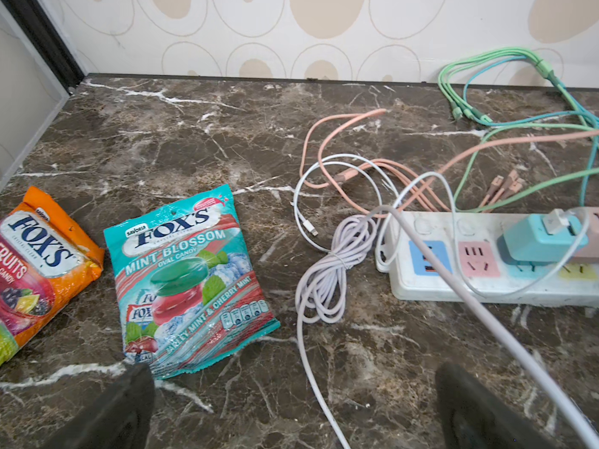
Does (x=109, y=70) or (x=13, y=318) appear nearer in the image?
(x=13, y=318)

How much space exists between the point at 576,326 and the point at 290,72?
1.551 feet

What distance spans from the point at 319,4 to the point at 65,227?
1.372ft

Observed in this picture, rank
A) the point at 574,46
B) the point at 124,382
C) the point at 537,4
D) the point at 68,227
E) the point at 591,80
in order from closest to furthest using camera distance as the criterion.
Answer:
1. the point at 124,382
2. the point at 68,227
3. the point at 537,4
4. the point at 574,46
5. the point at 591,80

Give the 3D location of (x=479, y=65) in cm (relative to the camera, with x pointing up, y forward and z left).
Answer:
(23.5, 45.1, -28.3)

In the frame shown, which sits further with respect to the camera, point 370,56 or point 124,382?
point 370,56

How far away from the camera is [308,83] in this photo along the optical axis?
44.9 centimetres

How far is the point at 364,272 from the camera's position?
0.957 feet

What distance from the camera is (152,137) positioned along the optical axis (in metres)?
0.386

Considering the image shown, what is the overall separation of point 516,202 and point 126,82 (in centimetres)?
57.5

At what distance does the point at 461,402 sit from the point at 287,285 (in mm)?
211

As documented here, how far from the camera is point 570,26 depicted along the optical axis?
41.0cm

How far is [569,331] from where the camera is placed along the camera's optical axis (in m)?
0.265

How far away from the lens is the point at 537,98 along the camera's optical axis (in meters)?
0.429

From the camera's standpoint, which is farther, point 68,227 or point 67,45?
point 67,45

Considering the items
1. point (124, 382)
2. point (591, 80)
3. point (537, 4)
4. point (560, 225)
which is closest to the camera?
point (124, 382)

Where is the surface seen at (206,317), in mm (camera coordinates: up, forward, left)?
(-73, 239, 78)

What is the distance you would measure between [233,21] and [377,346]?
454 mm

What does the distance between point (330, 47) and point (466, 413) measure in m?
0.480

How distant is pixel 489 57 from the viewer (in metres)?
0.442

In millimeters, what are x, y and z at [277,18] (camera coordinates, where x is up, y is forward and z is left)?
(287, 418, 33)

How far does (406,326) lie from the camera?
266mm

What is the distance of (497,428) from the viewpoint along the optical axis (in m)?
0.069
